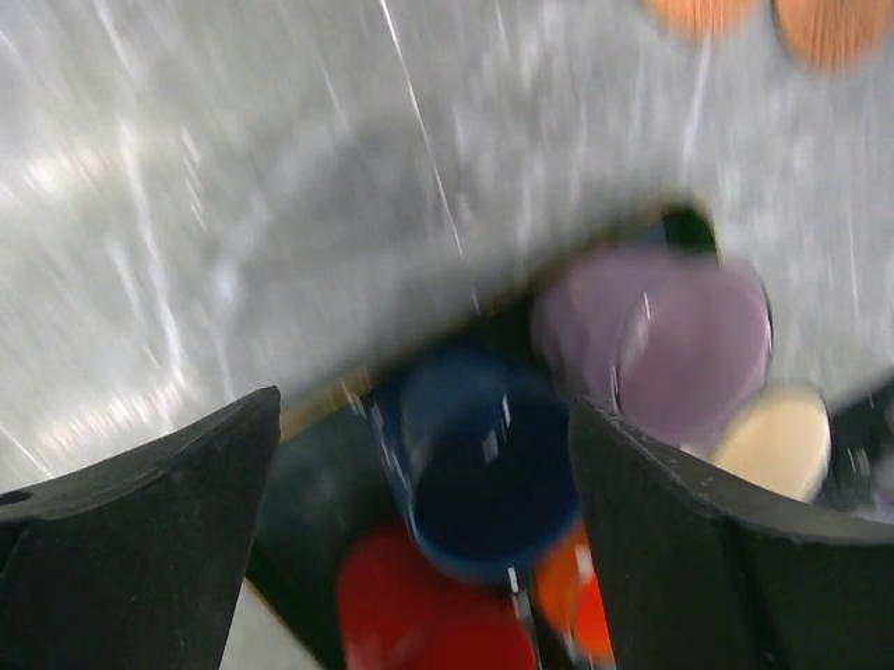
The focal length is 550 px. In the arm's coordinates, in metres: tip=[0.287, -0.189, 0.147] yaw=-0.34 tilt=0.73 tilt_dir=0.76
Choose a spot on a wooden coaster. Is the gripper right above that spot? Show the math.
Wooden coaster: at (830, 34)
Where the gripper would land: (333, 311)
Offset right in the image ≈ 0.299 m
Offset up in the image ≈ 0.153 m
Image right, in the arm's axes = (cos(yaw), sin(yaw)) = (cos(-0.34), sin(-0.34)) = (0.943, -0.333)
Image up, in the arm's axes = (-sin(yaw), cos(yaw)) = (0.333, 0.943)
Move = offset right × image right + offset up × image up = 0.299 × (0.943, -0.333) + 0.153 × (0.333, 0.943) = (0.333, 0.045) m
New position = tip + move = (0.287, -0.189) + (0.333, 0.045) = (0.620, -0.144) m
Length of the move = √(0.333² + 0.045²) = 0.336 m
Lined up (within 0.02 m)? 0.336 ≥ 0.02, so no
